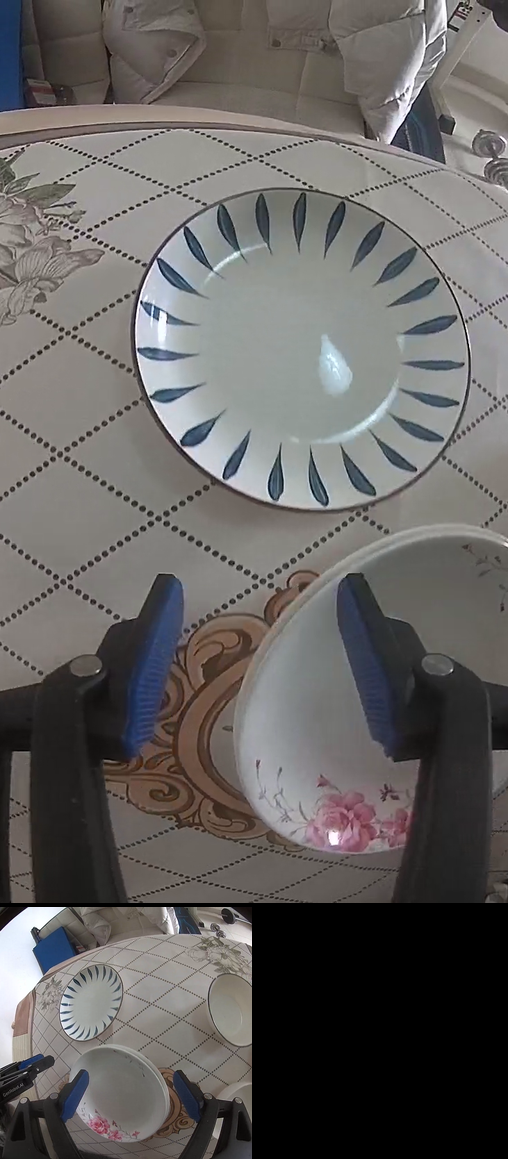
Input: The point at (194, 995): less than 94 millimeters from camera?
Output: nope
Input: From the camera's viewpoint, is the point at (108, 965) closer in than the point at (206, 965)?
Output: nope
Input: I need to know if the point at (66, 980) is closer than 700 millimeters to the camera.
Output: yep
